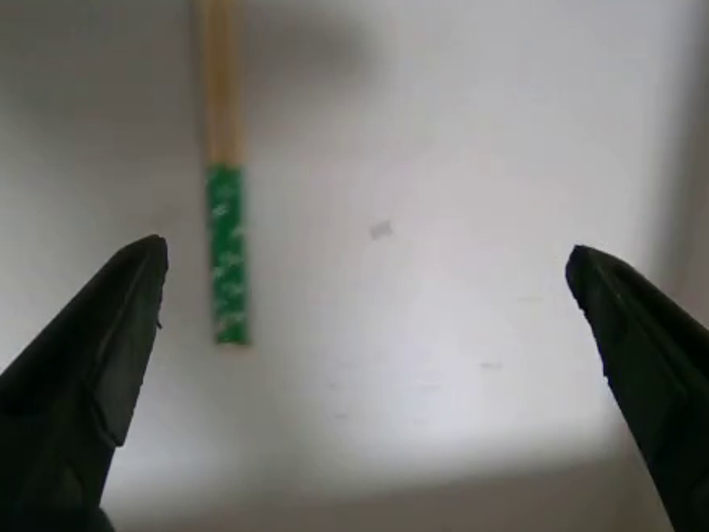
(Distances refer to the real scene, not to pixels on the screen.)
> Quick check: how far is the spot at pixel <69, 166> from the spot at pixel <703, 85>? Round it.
It comes to 28 cm.
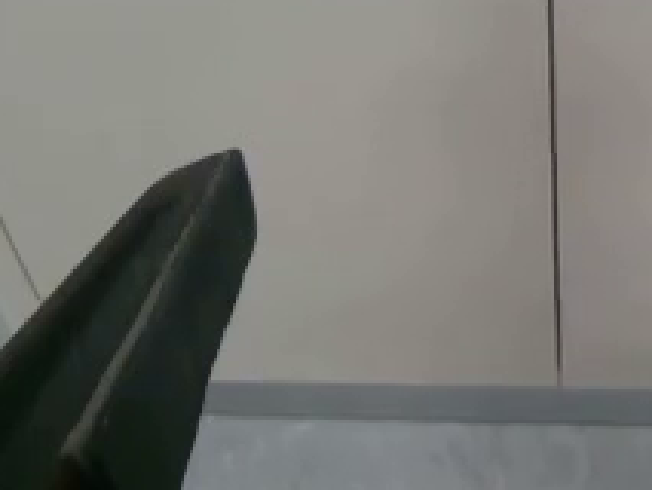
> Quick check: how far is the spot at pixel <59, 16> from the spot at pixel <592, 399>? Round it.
It comes to 52 cm.
